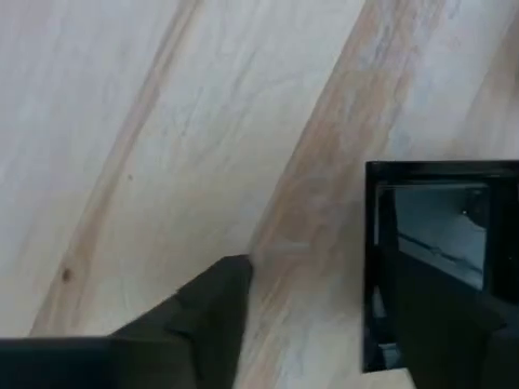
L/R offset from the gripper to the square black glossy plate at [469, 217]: right: 4.7 centimetres
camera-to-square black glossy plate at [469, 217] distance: 10.3 centimetres
